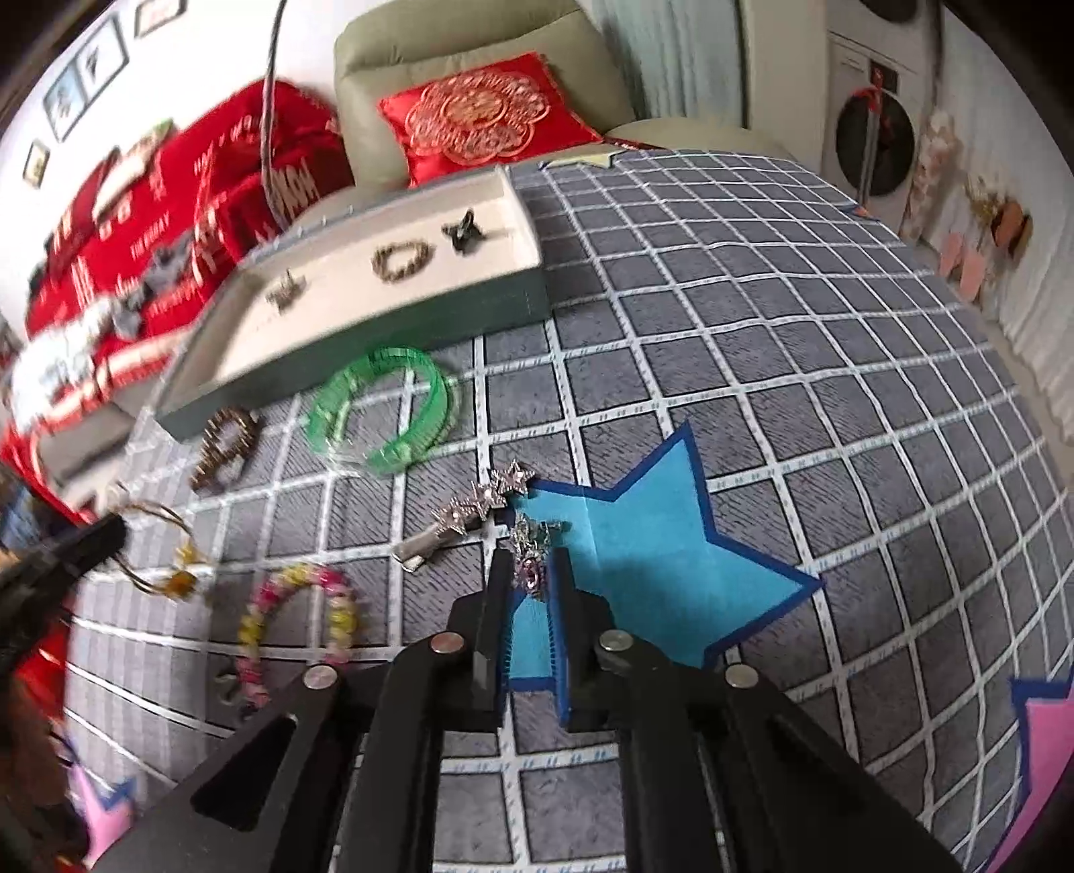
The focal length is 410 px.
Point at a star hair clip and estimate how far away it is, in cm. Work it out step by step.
Position in the image: (468, 510)
Opposite edges: (396, 559), (528, 468)
Size in the image = √((528 - 396)² + (559 - 468)²) = 160 px
Actual size ≈ 6.4 cm
Distance from the camera = focal length · actual size / size in the image = 410 · 6.4 / 160 = 16.4 cm
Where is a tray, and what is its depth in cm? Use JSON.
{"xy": [248, 356], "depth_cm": 26.7}
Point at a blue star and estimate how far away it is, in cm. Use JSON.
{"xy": [676, 583], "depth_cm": 13.2}
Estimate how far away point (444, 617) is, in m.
0.141
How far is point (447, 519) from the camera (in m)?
0.155
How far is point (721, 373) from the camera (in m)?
0.177
